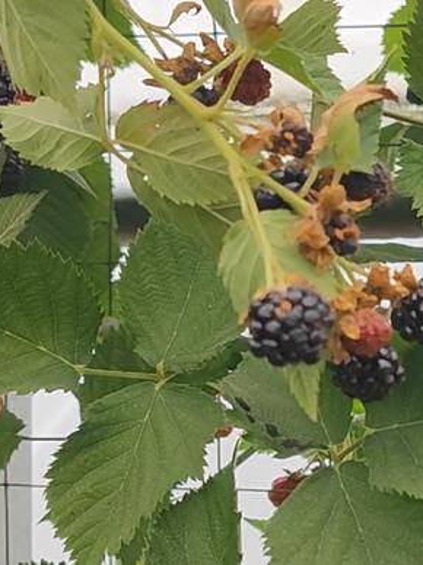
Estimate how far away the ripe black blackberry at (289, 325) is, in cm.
31.2
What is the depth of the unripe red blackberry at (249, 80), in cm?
47.7
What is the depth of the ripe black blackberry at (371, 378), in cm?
36.3
